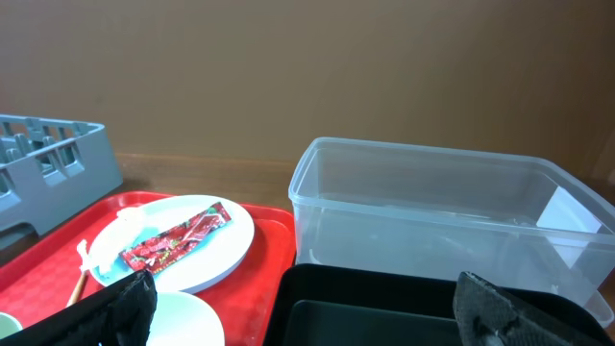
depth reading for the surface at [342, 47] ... 54 cm.
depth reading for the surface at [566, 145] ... 57 cm.
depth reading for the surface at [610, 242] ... 26 cm.
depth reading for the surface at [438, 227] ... 28 cm.
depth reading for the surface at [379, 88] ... 56 cm.
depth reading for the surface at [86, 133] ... 50 cm.
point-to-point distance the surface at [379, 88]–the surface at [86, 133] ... 50 cm.
